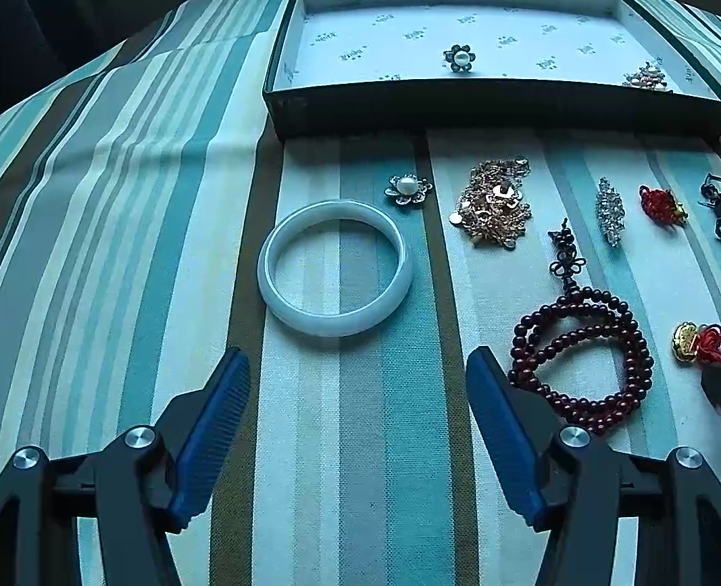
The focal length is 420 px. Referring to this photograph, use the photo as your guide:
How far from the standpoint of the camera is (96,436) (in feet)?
0.504

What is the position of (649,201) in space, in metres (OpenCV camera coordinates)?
(0.159, -0.046, 0.184)

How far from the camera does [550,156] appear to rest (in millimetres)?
211

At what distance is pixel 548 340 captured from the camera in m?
0.161

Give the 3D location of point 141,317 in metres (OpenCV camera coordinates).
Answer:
(-0.107, 0.014, 0.183)

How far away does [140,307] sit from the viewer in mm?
186

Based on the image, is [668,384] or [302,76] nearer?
[668,384]

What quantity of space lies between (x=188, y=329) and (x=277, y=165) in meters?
0.105

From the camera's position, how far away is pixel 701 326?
0.153m

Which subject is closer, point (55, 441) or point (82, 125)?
point (55, 441)

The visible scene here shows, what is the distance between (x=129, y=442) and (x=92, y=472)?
0.012 m

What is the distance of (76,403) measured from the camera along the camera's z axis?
16.1cm

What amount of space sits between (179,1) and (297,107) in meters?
0.722

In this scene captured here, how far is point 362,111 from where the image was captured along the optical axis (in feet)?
0.706

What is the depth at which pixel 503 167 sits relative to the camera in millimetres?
207

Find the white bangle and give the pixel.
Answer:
(335, 278)

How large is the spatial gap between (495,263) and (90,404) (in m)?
0.201

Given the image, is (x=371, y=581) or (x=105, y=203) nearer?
(x=371, y=581)
